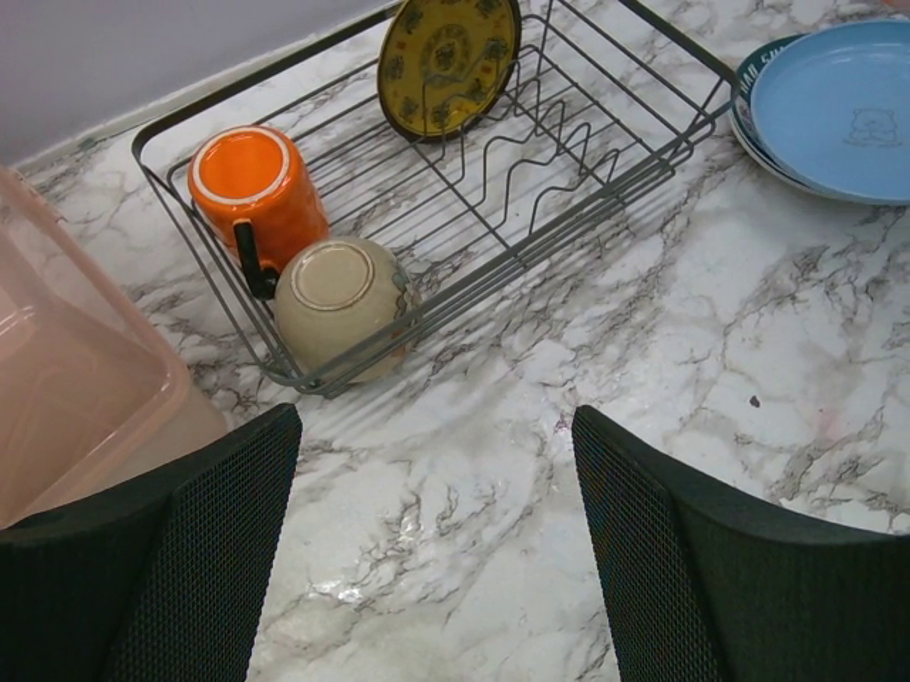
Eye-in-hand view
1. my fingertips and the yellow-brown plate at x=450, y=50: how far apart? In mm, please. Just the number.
435
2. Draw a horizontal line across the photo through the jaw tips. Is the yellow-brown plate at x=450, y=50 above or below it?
above
